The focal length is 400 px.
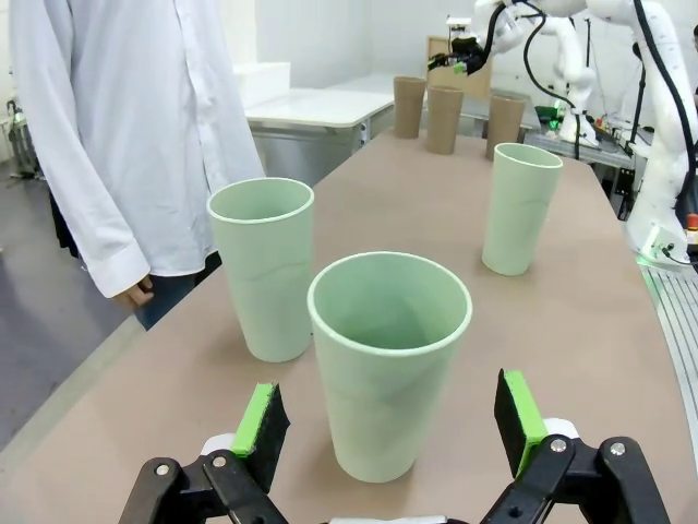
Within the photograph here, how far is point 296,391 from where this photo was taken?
346mm

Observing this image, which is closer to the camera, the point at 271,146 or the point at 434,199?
the point at 434,199

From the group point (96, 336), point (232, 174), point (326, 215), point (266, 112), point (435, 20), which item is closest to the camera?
point (326, 215)

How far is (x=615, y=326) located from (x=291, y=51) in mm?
2232

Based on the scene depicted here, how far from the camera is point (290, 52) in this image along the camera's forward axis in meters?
2.05

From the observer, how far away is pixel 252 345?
36.3 centimetres

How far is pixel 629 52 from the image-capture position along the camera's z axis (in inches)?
89.56

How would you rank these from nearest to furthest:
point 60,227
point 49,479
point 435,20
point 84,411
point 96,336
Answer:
1. point 49,479
2. point 84,411
3. point 96,336
4. point 60,227
5. point 435,20

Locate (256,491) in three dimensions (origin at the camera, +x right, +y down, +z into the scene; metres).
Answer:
(-0.021, 0.050, 0.078)

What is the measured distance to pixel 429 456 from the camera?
0.949 feet

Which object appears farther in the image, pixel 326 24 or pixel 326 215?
pixel 326 24

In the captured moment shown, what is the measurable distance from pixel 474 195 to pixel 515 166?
0.30m

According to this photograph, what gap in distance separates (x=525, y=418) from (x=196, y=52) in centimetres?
70.4

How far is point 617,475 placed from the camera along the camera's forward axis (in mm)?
67

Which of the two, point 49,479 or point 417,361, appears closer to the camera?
point 417,361

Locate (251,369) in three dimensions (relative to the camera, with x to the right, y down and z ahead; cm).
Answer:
(-9.5, 9.7, 36.6)

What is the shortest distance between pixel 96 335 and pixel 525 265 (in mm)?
1848

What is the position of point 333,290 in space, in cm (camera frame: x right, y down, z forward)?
(-1.0, 1.3, 23.3)

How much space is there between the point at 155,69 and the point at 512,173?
543 millimetres

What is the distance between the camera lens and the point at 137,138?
1.786 ft

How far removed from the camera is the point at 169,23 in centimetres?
50.9

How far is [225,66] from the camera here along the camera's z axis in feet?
2.06

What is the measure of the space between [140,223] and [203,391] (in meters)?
0.39
